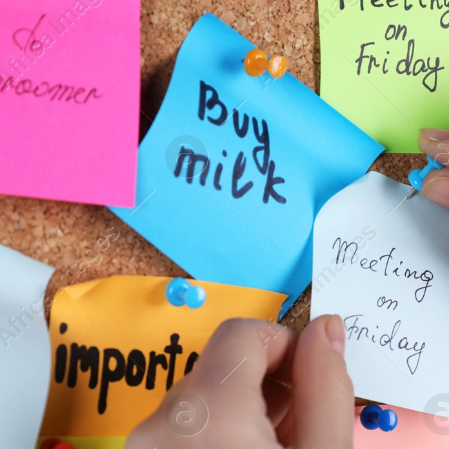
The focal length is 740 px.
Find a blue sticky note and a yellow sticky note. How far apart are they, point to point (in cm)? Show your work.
Blue sticky note: at (240, 168), depth ≈ 23.7 cm
Yellow sticky note: at (130, 349), depth ≈ 22.9 cm
Gap across the image ≈ 6.6 cm
Depth gap = 23.7 − 22.9 = 0.8 cm
Total distance = √(gap across the image² + depth gap²) = √(6.6² + 0.8²) = 6.6 cm
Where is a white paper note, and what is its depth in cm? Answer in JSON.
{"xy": [409, 300], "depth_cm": 24.9}
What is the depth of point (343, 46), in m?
0.248
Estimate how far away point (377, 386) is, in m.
0.246
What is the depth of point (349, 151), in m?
0.248
